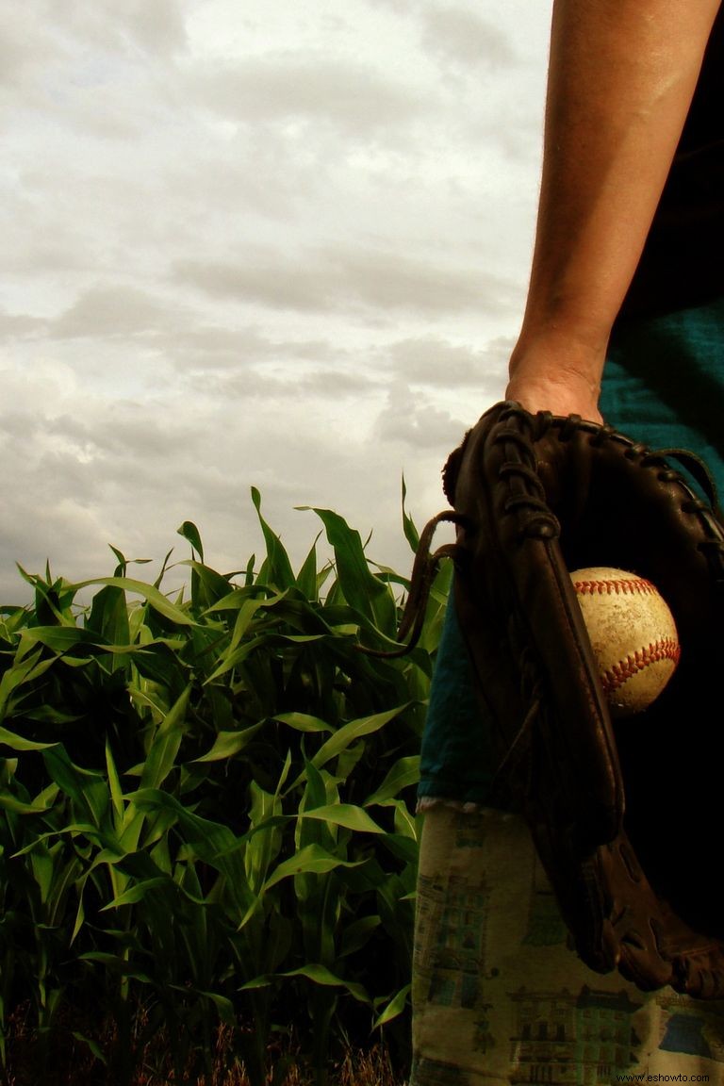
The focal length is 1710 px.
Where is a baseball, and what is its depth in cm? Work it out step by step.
Position in the image: (628, 635)
Endpoints: (604, 566), (648, 705)
Size in pixels = √((648 - 604)² + (705 - 566)²) = 146 px
Physical size ≈ 7.3 cm
Distance = focal length × physical size / size in pixels = 1710 × 7.3 / 146 = 85.5 cm
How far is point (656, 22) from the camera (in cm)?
89.5
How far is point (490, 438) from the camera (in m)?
0.849
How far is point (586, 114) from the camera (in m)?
0.897
